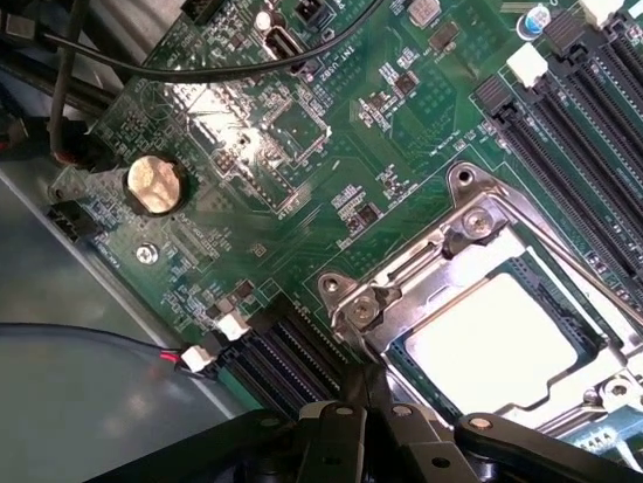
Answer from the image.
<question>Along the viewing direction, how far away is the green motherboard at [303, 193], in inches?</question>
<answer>approximately 6.1 in</answer>
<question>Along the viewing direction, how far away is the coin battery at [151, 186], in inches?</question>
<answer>approximately 6.3 in</answer>
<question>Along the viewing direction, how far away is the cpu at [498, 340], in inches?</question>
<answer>approximately 5.8 in</answer>
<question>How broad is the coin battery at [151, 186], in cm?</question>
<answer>approximately 2.1 cm</answer>
